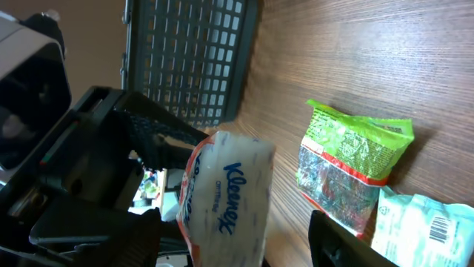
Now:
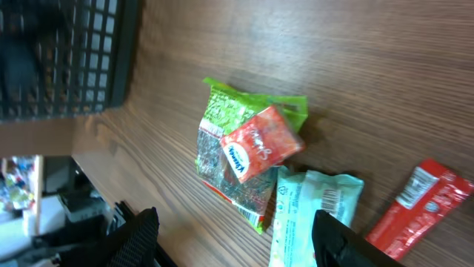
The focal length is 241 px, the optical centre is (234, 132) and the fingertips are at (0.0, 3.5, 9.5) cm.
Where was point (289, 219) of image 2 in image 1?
[390, 241]
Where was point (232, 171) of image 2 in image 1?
[331, 186]
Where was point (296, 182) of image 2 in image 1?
[400, 204]
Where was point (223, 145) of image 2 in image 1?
[322, 161]
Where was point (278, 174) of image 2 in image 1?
[380, 193]
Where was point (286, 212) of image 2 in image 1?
[387, 233]
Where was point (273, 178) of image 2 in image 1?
[374, 197]
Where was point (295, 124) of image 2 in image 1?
[399, 146]
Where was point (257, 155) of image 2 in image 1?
[356, 173]
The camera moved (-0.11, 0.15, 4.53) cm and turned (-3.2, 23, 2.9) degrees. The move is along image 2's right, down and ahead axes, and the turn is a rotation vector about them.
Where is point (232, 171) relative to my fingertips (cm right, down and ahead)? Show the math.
In image 1: (331, 186)
Lens distortion: small
Without the rotation = (331, 186) rotated by (3.2, -23, -2.9) degrees = (231, 166)
Parallax in y = 166 - 171 = -5 px, too small to triangulate
Depth by eye ≈ 29.3 cm
Right of the camera = (x - centre x) × depth / focal length = (232 - 234) × 29.3 / 241 = -0.2 cm
Down from the camera = (y - centre y) × depth / focal length = (171 - 132) × 29.3 / 241 = 4.7 cm
From the fingertips = (right, down, depth) - fingertips = (-0.2, 4.7, 29.3) - (0.0, 3.5, 9.5) = (-0.2, 1.2, 19.8) cm
Between the fingers? no
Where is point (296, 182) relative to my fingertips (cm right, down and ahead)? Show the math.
In image 1: (400, 204)
Lens distortion: small, but the point shifts too little to triangulate reliably
Depth by eye ≈ 24.4 cm
Right of the camera = (x - centre x) × depth / focal length = (296 - 234) × 24.4 / 241 = 6.3 cm
Down from the camera = (y - centre y) × depth / focal length = (182 - 132) × 24.4 / 241 = 5.1 cm
From the fingertips = (right, down, depth) - fingertips = (6.3, 5.1, 24.4) - (0.0, 3.5, 9.5) = (6.3, 1.6, 14.9) cm
Between the fingers? no
